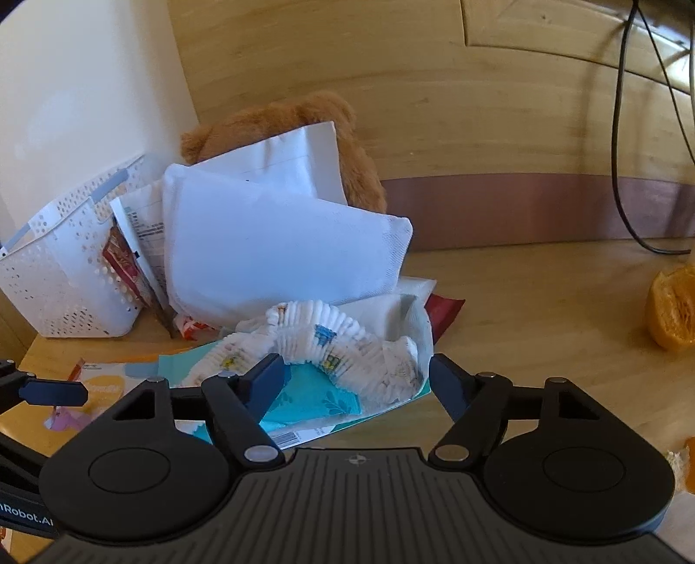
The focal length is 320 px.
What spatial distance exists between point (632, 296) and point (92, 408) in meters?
0.498

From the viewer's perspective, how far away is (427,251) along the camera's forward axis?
0.344 m

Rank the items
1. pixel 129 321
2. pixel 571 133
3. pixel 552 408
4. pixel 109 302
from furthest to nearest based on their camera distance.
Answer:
pixel 129 321 → pixel 109 302 → pixel 571 133 → pixel 552 408

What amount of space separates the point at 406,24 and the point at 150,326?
408 mm

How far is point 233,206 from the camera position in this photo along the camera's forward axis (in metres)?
0.204

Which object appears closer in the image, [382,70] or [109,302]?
[382,70]

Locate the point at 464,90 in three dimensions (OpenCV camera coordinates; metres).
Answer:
(0.091, -0.160, 0.227)

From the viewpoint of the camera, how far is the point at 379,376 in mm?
174

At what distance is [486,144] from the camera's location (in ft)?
0.841

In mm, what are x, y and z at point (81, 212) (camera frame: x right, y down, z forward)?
(-276, -71, 238)

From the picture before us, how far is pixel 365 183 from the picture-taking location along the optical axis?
24.2 centimetres

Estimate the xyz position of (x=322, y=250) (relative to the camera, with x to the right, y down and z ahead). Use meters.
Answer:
(-0.020, -0.020, 0.206)

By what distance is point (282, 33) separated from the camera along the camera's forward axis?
0.202 m

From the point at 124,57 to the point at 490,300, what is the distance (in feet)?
1.652

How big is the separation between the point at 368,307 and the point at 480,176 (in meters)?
0.171

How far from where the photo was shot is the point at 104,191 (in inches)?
10.44

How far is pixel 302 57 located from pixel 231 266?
0.178 metres

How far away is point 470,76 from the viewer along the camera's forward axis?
0.712 ft

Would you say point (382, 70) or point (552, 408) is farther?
point (382, 70)

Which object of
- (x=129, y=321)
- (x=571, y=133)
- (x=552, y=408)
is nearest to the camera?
(x=552, y=408)

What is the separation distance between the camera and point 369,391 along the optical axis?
6.81 inches

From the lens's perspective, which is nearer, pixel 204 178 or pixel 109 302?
pixel 204 178

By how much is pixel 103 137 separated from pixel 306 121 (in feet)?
1.170
